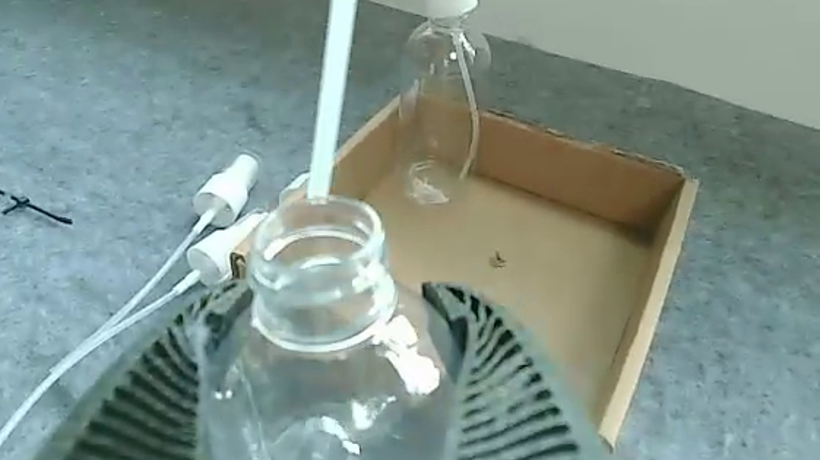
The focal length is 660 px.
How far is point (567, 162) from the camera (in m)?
0.334
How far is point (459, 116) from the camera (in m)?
0.317
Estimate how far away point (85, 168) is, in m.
0.369
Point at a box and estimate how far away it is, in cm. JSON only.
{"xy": [564, 228], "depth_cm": 33.5}
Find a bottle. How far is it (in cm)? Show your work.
Position in the image: (448, 57)
Endpoints: (403, 53), (491, 61)
Size in pixels = √((491 - 403)² + (61 - 53)²) = 88 px
Real size ≈ 4.1 cm
Depth = focal length × real size / size in pixels = 660 × 4.1 / 88 = 30.7 cm
